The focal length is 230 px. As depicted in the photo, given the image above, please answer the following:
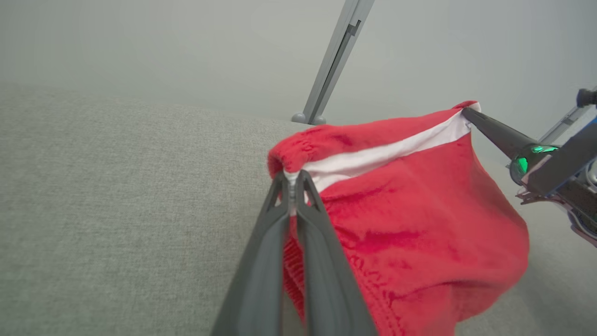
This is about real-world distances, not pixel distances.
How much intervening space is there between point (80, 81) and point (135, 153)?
0.489 meters

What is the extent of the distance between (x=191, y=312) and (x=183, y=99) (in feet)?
1.800

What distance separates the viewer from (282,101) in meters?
0.622

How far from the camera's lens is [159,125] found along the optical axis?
241 millimetres

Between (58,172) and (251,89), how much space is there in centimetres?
46.6

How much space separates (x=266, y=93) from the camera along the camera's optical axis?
598 millimetres

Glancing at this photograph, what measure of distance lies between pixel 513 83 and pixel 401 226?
0.908m

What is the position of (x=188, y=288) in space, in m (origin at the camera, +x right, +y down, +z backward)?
(-0.065, 0.076, -0.133)

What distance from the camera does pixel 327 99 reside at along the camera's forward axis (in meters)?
0.656

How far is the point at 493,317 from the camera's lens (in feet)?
0.603

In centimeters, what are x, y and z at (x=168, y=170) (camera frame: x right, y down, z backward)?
(-11.2, 0.8, -19.5)

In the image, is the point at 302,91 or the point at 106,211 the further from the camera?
the point at 302,91

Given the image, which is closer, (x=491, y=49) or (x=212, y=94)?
(x=212, y=94)

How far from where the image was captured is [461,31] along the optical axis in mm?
595

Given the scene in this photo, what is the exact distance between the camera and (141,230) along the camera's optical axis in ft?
0.492

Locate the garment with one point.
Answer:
(411, 224)

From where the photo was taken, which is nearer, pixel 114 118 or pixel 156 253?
pixel 156 253

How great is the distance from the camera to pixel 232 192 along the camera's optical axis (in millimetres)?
198
